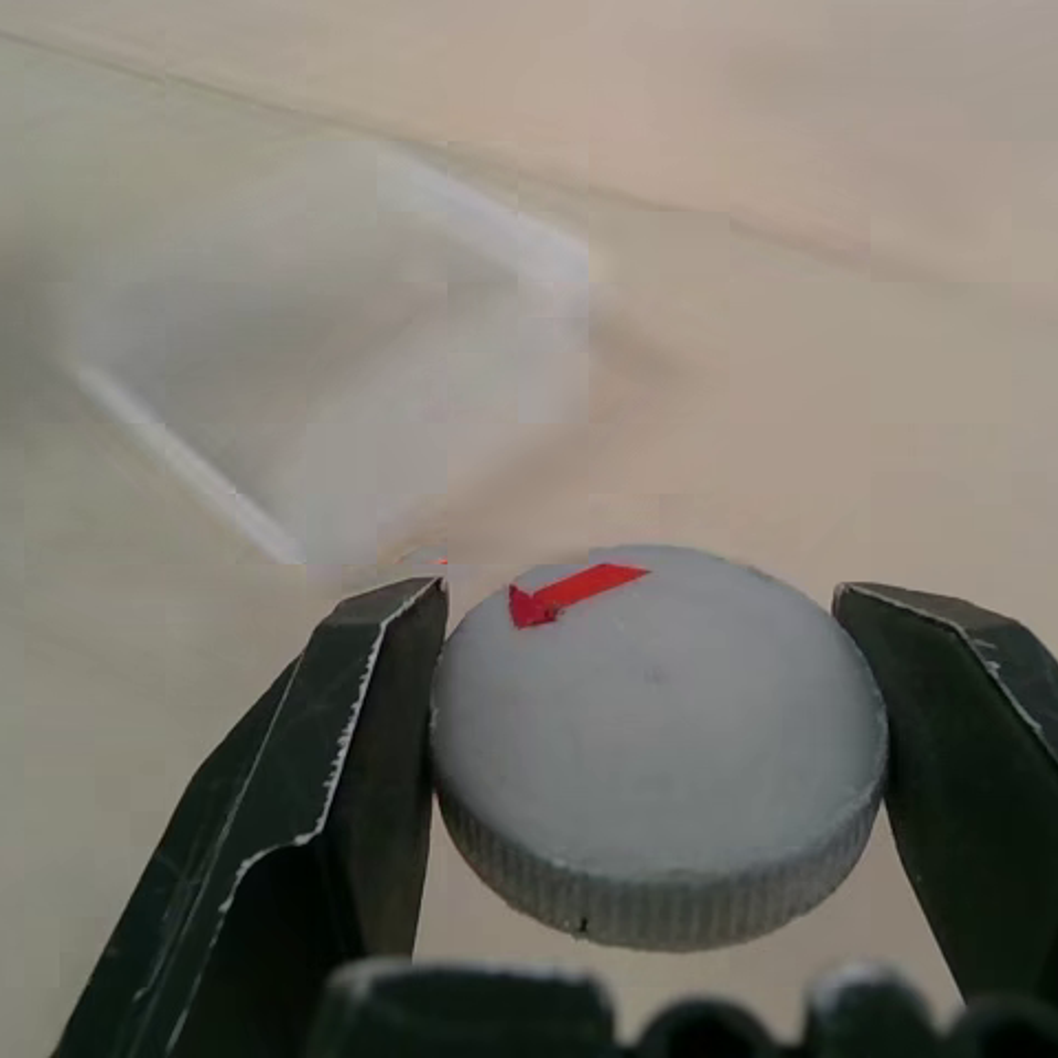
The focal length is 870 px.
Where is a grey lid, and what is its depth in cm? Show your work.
Position in the image: (660, 759)
Edge pixels: (433, 747), (884, 747)
Span in pixels = 884 - 433 = 451 px
Physical span ~ 4.3 cm
Depth = focal length * physical span / span in pixels = 870 * 4.3 / 451 = 8.3 cm
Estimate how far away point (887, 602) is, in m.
0.09
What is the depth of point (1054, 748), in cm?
6.2
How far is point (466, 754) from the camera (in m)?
0.08
